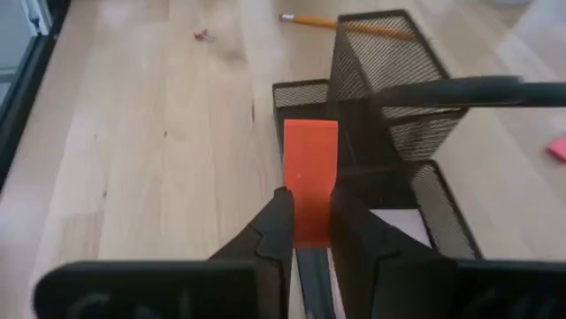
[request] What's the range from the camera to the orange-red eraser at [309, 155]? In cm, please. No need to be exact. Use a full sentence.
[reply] The orange-red eraser at [309, 155] appears at a camera distance of 10 cm.
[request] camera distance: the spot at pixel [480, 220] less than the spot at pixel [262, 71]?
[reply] yes
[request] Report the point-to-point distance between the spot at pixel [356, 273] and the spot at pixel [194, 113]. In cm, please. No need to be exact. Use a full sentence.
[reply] From the spot at pixel [356, 273] to the spot at pixel [194, 113] it is 25 cm.
